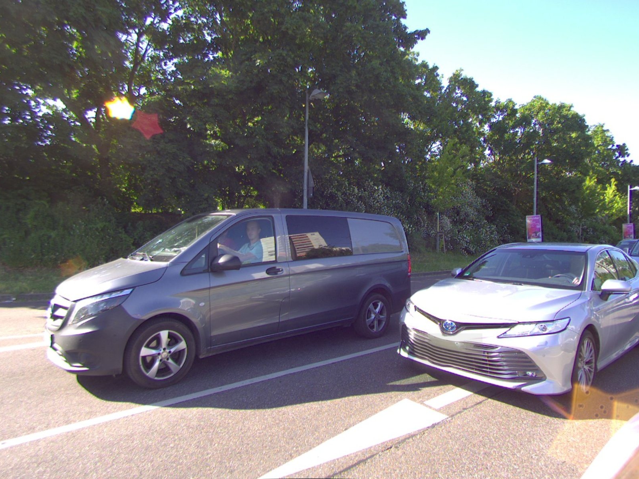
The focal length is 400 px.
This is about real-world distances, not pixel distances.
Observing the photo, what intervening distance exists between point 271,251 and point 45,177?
514 inches

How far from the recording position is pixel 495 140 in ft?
92.8

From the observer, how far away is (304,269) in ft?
16.5

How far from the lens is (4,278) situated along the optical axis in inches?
407

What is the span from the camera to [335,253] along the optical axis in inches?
210

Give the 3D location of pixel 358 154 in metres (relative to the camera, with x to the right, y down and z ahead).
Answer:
(1.44, -3.04, 14.70)

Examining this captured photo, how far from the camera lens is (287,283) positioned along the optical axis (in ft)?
16.0

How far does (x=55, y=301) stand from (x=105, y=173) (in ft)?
48.9

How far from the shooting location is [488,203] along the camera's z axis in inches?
1180

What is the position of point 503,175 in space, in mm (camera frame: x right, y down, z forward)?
(14253, -4807, 30984)

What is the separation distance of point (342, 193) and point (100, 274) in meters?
16.6

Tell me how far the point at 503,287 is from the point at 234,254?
10.1 feet

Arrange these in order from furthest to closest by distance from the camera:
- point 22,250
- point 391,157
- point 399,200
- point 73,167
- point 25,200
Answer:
point 399,200 → point 391,157 → point 73,167 → point 25,200 → point 22,250

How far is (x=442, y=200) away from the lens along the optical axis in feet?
74.2

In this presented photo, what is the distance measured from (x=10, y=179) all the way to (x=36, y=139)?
6.87ft

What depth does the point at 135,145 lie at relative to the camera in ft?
37.4

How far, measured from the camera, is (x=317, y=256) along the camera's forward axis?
5.30 m

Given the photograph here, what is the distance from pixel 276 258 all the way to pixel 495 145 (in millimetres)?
27598

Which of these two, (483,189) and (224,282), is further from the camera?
(483,189)

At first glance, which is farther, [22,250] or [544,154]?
[544,154]

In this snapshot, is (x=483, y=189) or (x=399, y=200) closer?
(x=399, y=200)

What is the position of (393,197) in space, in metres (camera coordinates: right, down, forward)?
(4.47, -2.43, 23.87)

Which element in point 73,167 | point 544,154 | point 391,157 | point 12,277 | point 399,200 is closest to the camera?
point 12,277
